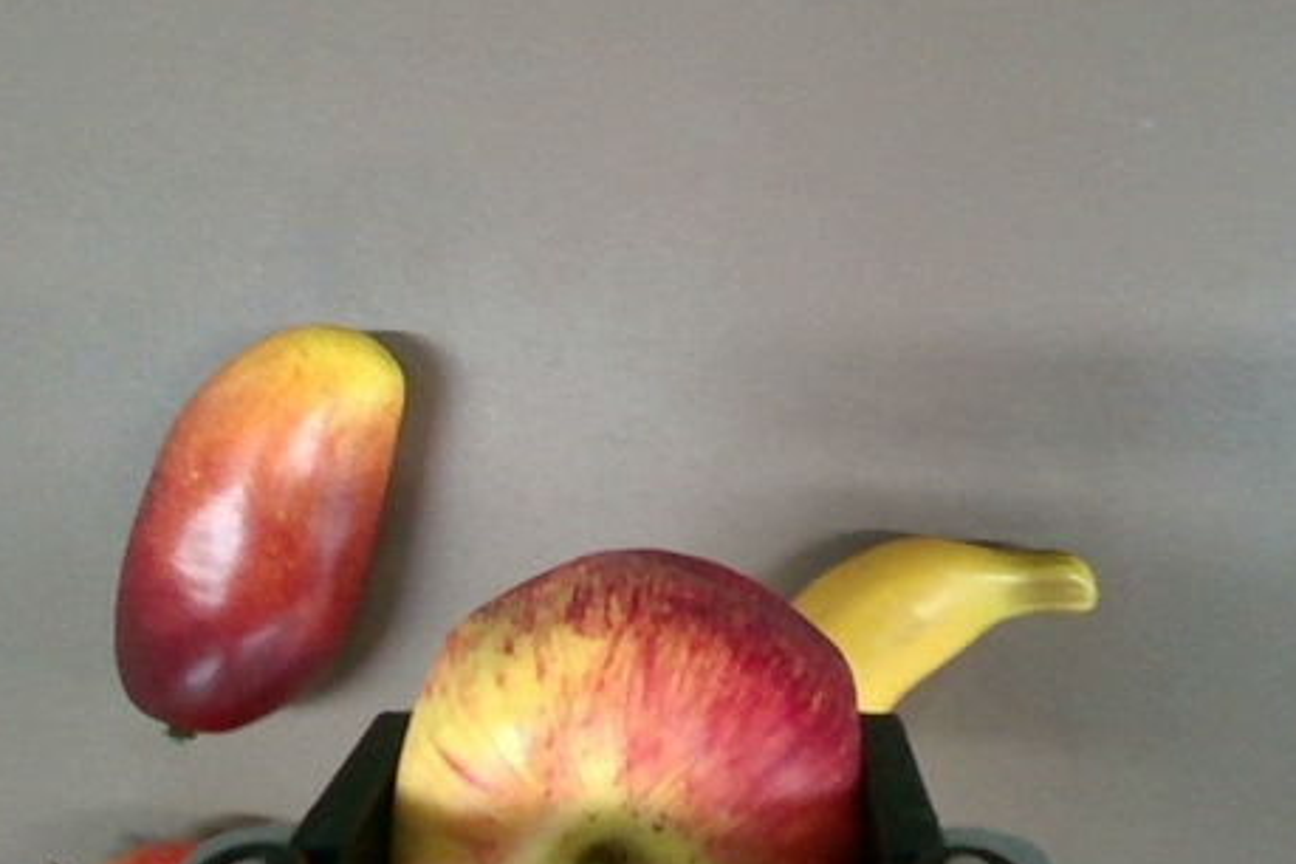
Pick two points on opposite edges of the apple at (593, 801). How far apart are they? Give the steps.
Actual span ≈ 5.8 cm
Opposite edges: (396, 801), (856, 801)
Span in the image = 856 - 396 = 460 px
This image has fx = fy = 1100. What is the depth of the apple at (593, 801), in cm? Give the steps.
Distance = focal length * actual span / span in the image = 1100 * 5.8 / 460 = 13.9 cm
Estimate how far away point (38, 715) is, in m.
0.347
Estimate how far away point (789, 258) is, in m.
0.333
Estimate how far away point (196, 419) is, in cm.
29.5
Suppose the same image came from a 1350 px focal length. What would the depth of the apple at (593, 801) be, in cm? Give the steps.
Distance = focal length * actual span / span in the image = 1350 * 5.8 / 460 = 17.0 cm
